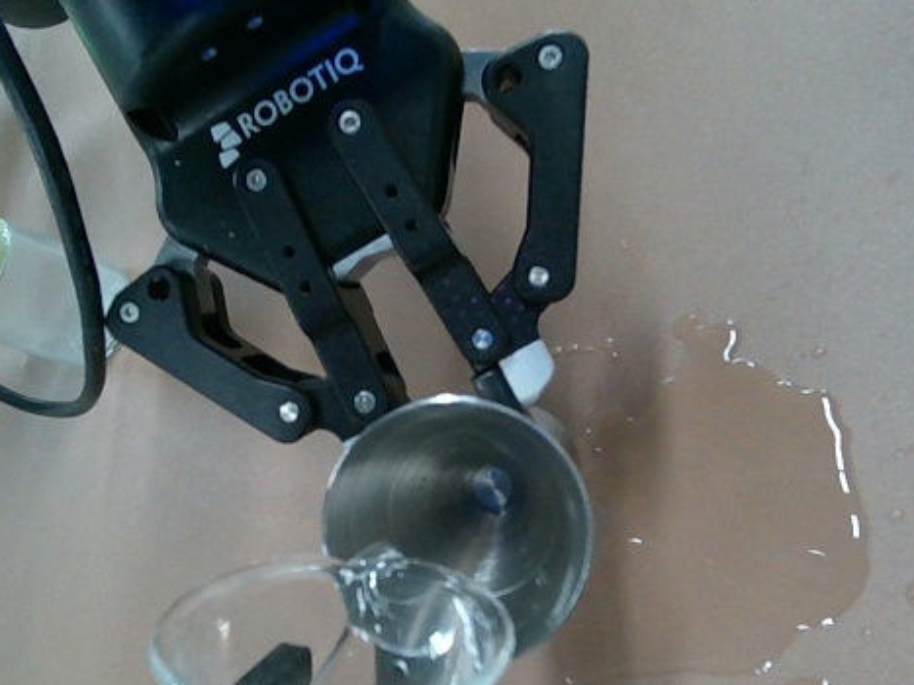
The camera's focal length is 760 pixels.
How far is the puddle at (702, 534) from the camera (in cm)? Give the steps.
Physical span: about 11.6 cm
Edges: (684, 322), (715, 673)
Span in the image = sqrt((715 - 684)^2 + (673 - 322)^2) = 352 px
Distance from the camera = focal length * physical span / span in the image = 760 * 11.6 / 352 = 25.0 cm
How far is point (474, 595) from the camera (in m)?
0.147
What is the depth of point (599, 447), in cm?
27.2
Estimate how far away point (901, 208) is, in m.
0.230
